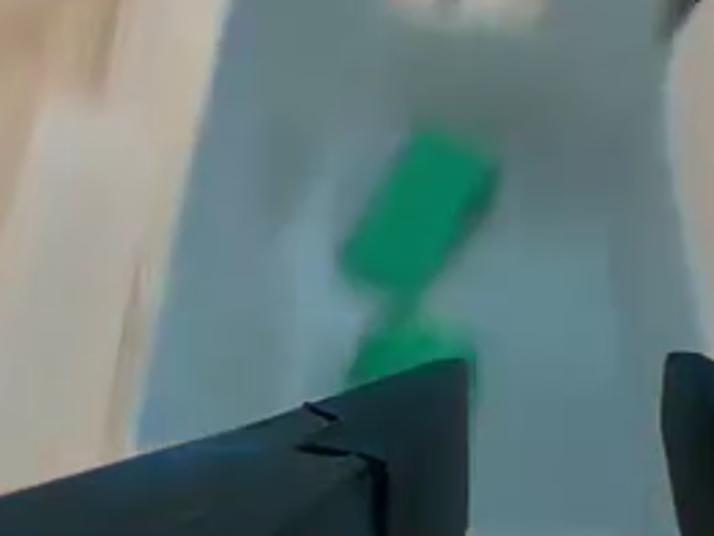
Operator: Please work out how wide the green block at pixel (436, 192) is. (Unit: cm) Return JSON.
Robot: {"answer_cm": 3.3}
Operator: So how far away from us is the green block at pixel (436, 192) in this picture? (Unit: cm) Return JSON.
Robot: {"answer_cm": 30.9}
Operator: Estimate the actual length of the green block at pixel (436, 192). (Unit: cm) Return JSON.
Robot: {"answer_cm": 6.2}
